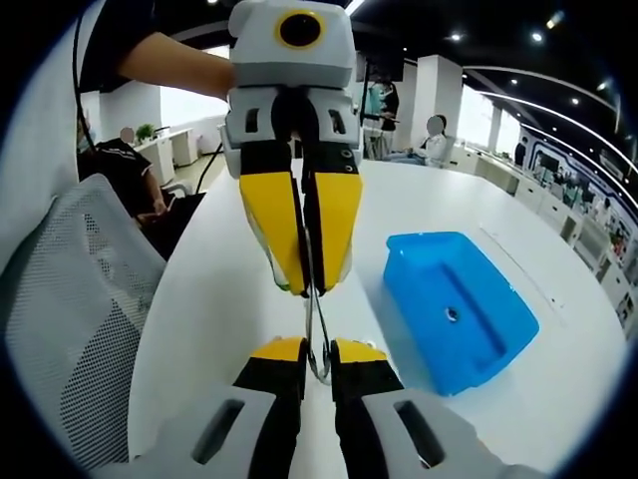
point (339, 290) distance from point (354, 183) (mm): 152
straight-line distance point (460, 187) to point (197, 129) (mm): 4643
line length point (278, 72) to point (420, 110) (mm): 4559
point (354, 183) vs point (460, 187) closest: point (354, 183)
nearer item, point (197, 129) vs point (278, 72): point (278, 72)
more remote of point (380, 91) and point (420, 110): point (420, 110)
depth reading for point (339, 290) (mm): 219
